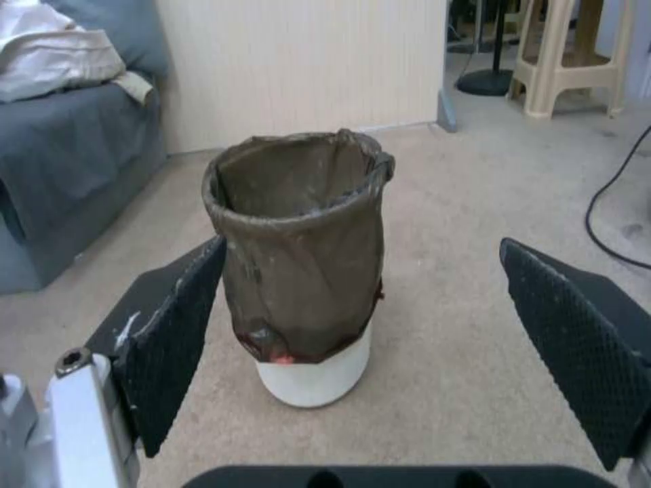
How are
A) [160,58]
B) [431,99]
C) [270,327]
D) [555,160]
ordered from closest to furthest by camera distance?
[270,327]
[555,160]
[160,58]
[431,99]

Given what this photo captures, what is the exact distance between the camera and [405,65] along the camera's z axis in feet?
4.512

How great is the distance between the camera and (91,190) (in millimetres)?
901

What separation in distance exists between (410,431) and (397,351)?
121mm

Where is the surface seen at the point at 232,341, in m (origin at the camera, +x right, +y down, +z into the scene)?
(-0.172, 0.129, 0.612)

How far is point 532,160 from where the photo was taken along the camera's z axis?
1089 millimetres

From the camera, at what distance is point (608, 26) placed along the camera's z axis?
1473 mm

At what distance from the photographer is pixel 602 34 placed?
59.08 inches

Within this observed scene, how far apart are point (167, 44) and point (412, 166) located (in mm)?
1004

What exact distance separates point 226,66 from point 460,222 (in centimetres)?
101.6

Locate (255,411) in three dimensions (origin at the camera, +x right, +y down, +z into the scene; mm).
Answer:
(-104, 182, 495)

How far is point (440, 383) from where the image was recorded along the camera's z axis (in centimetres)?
50.6

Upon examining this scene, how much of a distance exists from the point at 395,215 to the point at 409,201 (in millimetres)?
80

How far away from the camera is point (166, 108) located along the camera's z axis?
137.4 cm

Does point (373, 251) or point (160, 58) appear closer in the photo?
point (373, 251)

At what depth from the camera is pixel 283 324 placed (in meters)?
0.404

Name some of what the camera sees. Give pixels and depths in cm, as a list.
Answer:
- trash can (302, 258): 37.4 cm

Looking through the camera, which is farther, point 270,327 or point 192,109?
point 192,109
